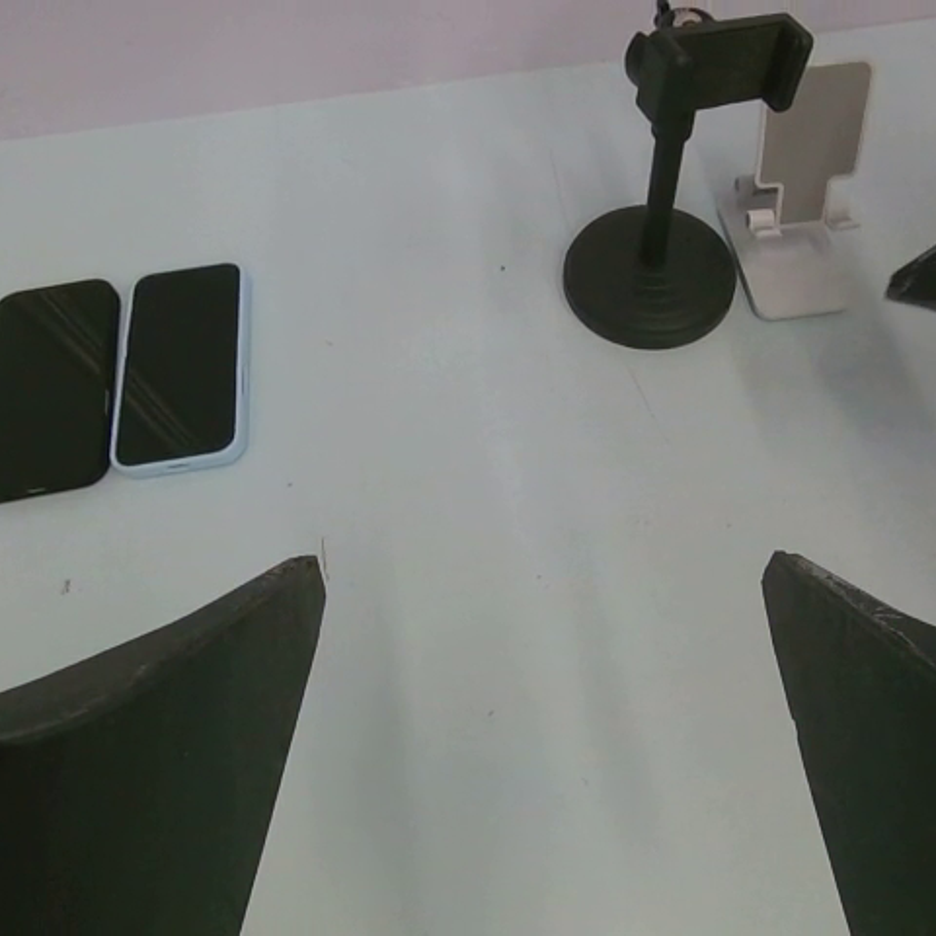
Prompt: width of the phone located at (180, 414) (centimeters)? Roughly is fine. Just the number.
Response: 8

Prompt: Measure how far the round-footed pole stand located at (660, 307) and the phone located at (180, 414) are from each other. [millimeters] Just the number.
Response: 294

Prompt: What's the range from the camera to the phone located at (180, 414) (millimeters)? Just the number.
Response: 443

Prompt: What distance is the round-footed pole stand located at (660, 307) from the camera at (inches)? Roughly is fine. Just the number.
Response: 19

